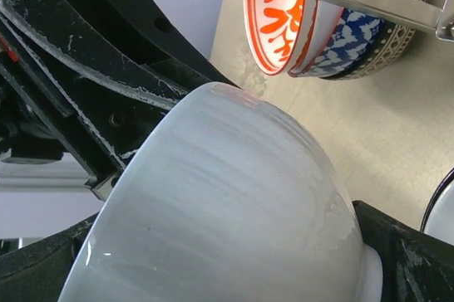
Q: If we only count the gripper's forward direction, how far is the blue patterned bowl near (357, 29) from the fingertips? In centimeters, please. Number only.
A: 12.4
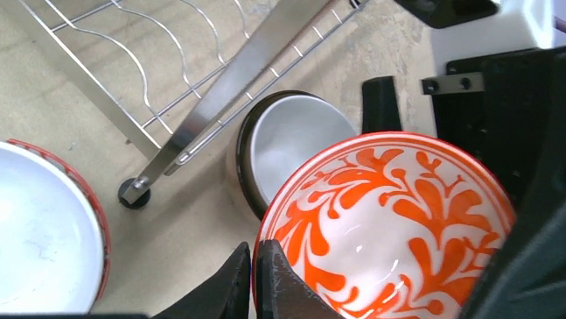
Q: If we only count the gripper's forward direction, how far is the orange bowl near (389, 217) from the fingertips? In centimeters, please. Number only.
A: 2.0
